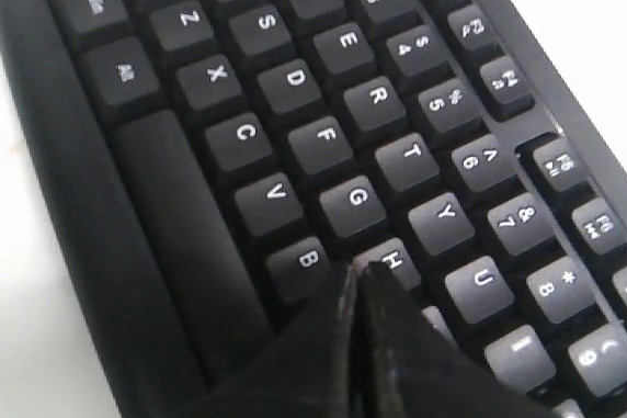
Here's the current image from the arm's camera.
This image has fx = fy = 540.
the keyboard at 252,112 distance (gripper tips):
6.5 centimeters
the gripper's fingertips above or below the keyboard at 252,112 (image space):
below
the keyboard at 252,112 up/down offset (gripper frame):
3.9 centimeters up
